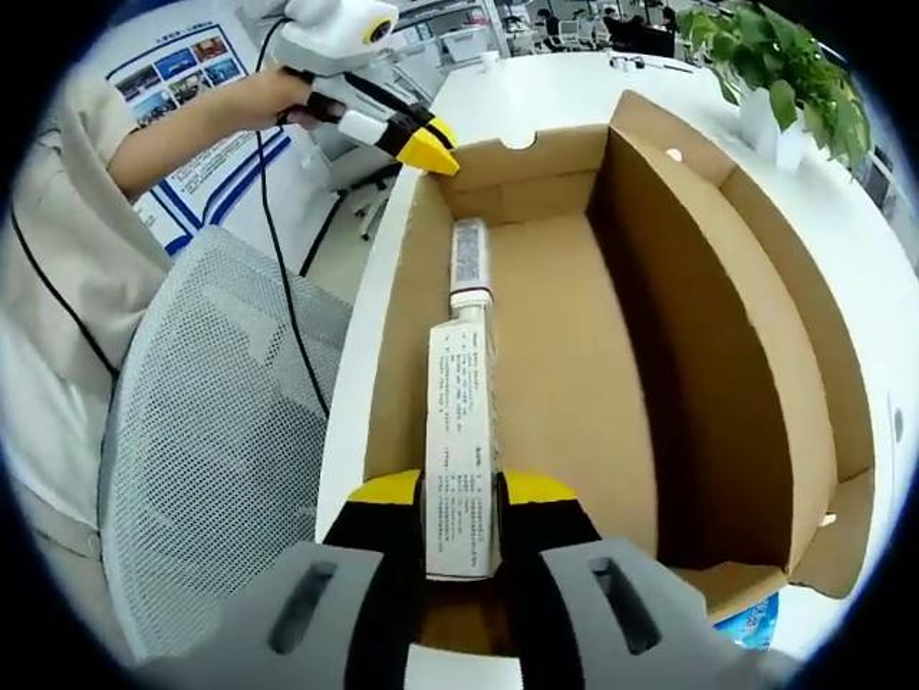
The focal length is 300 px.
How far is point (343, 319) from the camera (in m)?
0.284
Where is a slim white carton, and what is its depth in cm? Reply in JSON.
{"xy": [463, 431], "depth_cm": 11.7}
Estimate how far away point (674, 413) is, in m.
0.140
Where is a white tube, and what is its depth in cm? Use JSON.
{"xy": [470, 259], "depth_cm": 21.5}
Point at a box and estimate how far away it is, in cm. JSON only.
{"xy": [689, 288], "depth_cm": 12.2}
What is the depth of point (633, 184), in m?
0.163
